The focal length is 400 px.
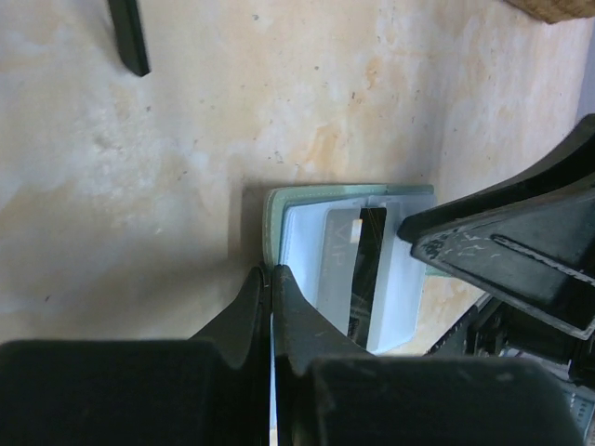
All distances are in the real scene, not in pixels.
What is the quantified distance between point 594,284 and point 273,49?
16.7 centimetres

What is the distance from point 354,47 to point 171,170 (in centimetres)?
10.5

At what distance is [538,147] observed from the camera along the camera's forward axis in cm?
45.5

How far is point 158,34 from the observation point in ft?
0.363

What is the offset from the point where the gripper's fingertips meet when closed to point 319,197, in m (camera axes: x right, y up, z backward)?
(0.019, 0.030, -0.019)

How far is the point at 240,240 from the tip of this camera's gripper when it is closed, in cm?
1.7

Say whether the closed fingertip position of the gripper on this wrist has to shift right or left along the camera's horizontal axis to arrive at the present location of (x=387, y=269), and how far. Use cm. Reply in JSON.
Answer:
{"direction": "right", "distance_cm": 5.8}

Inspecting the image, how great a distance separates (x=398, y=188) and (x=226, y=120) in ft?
0.383

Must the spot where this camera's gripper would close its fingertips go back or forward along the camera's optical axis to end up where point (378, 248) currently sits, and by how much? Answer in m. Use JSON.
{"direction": "forward", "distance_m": 0.061}

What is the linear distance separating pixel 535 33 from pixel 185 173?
1.231ft

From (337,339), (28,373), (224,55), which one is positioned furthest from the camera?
(224,55)

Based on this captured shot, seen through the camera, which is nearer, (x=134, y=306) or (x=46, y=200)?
(x=46, y=200)

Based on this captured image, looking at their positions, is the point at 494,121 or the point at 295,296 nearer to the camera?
the point at 295,296

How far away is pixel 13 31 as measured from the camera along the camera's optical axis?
85 mm

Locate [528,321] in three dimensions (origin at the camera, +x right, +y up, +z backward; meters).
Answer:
(0.234, -0.100, -0.422)

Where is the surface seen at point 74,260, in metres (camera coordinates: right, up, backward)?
(-0.061, -0.010, -0.105)

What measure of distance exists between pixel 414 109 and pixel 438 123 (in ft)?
0.115

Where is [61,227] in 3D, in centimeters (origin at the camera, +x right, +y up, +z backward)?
(-6.2, -0.1, -10.1)

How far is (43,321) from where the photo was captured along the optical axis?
0.334ft

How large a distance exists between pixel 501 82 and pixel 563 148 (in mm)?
134

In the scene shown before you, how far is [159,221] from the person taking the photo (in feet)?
0.401

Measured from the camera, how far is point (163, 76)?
114 millimetres

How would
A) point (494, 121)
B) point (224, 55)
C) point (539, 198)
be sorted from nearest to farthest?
point (224, 55)
point (539, 198)
point (494, 121)

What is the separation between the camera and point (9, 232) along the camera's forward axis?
0.092 m

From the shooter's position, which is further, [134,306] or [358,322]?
[358,322]

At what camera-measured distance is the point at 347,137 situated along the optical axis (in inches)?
7.38

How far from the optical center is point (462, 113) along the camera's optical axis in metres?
0.280
